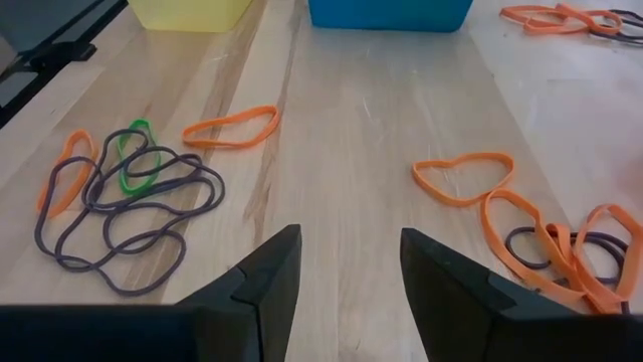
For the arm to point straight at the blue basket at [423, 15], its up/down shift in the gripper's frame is 0.100 m up.
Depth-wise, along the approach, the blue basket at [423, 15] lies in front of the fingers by 0.287 m.
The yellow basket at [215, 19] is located 0.340 m from the end effector's fingertips.
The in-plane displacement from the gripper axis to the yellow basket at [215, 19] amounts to 0.129 m to the left and 0.098 m up.
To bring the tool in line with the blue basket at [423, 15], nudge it right.
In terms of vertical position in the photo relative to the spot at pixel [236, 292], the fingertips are further up.
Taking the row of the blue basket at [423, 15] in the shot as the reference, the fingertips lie below it.
